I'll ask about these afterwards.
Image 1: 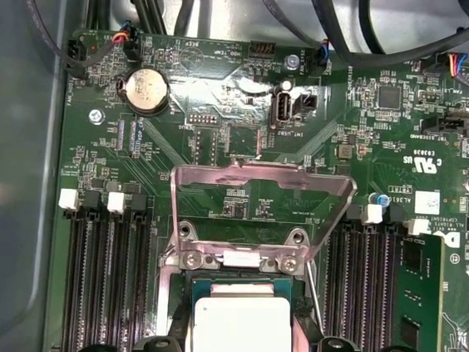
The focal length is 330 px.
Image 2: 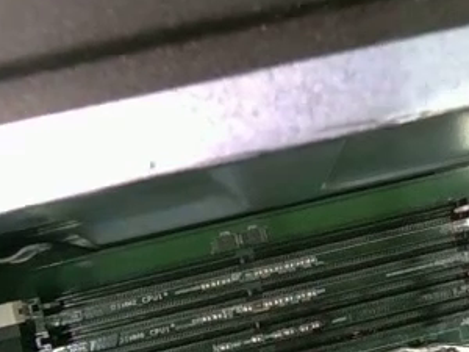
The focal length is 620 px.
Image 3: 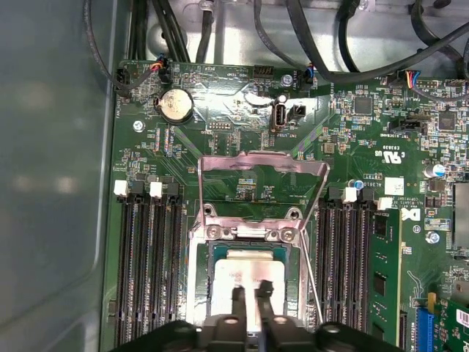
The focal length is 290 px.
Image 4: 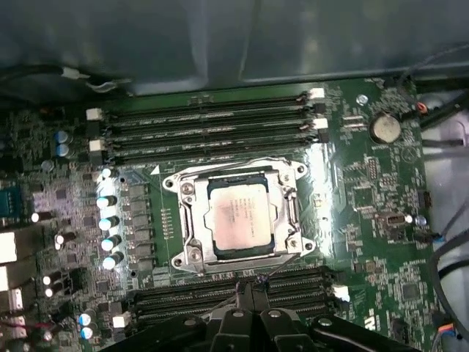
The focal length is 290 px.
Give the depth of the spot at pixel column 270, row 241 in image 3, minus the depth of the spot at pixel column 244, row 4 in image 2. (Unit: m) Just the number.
0.132
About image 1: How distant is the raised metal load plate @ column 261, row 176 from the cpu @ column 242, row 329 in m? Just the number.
0.071
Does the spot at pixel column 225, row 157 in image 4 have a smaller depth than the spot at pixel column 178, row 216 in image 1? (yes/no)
no
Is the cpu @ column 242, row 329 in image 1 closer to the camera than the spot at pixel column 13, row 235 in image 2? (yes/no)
yes
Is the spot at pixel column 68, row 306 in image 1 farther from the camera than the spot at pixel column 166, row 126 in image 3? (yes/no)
no
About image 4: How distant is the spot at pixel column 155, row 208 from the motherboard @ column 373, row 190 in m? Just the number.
0.162
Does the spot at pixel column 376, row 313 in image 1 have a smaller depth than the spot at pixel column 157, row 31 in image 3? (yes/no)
yes
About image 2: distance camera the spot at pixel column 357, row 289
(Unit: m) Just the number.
0.193
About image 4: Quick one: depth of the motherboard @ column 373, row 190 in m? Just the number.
0.218
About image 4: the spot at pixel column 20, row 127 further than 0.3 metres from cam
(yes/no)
no
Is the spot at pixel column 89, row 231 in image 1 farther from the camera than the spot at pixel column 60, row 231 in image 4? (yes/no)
no
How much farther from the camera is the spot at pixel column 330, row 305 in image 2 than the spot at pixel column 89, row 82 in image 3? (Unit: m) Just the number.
0.034
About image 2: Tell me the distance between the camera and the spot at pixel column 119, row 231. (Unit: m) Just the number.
0.198
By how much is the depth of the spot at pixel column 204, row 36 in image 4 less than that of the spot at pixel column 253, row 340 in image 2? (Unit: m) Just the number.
0.056
